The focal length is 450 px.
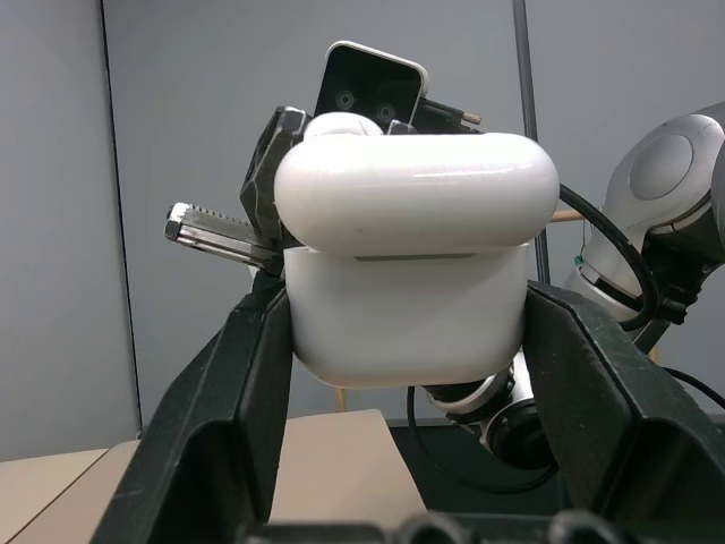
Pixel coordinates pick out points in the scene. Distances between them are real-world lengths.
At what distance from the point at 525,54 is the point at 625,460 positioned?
123.2cm

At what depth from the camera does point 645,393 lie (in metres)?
0.060

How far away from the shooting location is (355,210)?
74mm

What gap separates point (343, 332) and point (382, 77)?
13.5 centimetres

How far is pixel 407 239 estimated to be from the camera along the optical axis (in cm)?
7.8

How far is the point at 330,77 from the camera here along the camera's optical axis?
187 mm

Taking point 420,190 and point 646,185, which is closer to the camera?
point 420,190

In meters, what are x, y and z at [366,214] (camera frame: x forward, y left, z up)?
(0.074, -0.001, 0.010)

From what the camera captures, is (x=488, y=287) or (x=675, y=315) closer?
(x=488, y=287)

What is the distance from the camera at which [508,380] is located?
0.292 m

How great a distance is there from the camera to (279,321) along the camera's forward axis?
87 millimetres

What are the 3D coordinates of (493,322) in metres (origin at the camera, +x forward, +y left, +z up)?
(0.088, -0.026, -0.009)

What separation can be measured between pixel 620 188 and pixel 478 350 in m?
0.249

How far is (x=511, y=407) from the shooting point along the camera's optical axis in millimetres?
295

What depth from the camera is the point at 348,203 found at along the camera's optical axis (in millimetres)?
73

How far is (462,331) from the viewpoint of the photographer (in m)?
0.089

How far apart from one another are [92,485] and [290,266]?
600 mm

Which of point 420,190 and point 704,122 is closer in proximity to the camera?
point 420,190

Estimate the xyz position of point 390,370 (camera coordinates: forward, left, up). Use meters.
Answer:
(0.091, -0.006, -0.019)

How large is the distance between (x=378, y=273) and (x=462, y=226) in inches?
0.76

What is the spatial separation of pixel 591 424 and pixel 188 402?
0.195 ft
